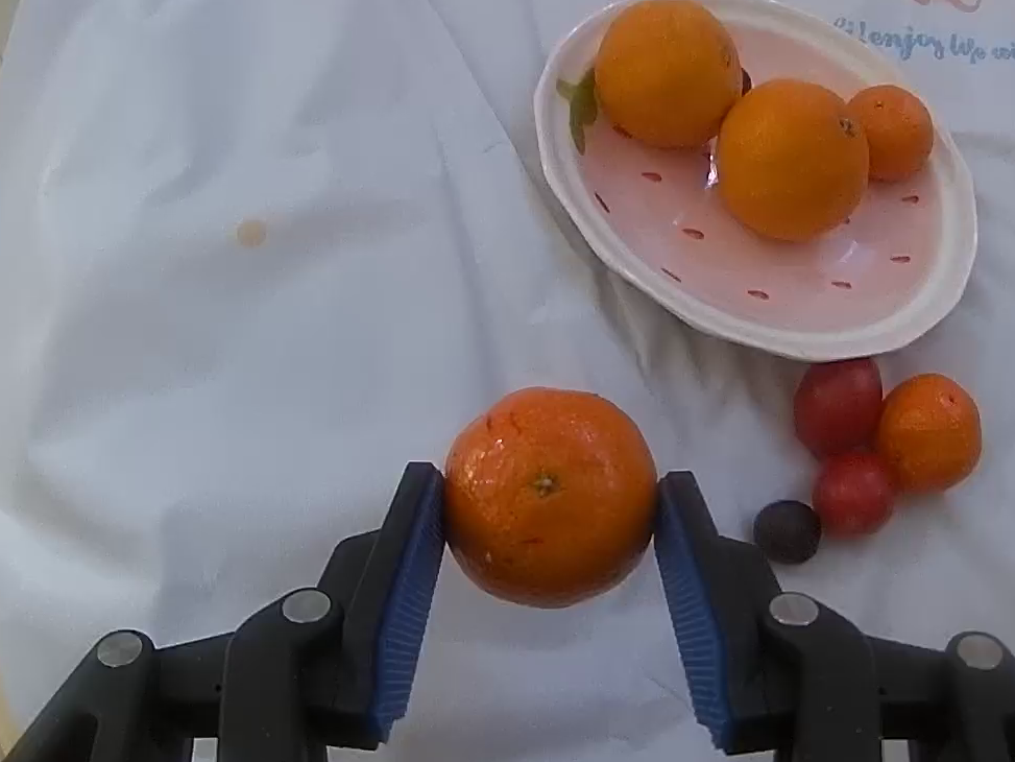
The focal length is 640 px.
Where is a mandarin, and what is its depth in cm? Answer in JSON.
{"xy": [551, 497], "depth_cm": 10.5}
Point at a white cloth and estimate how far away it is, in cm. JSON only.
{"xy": [292, 239], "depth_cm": 20.3}
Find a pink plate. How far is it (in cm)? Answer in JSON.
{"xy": [952, 265], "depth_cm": 22.2}
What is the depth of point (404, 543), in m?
0.092
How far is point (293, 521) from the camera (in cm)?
16.9
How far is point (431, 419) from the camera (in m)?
0.190
